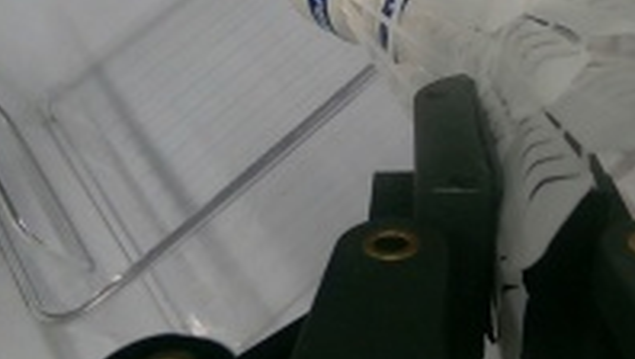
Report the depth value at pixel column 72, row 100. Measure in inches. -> 12.1 in from the camera.
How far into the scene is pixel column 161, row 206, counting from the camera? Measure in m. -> 0.269 m, roughly.
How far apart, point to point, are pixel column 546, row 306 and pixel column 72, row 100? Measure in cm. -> approx 26.6 cm
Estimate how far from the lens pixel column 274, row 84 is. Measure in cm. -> 27.5 cm, roughly.
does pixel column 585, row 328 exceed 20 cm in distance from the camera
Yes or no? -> no
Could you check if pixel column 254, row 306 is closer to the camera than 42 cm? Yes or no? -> yes
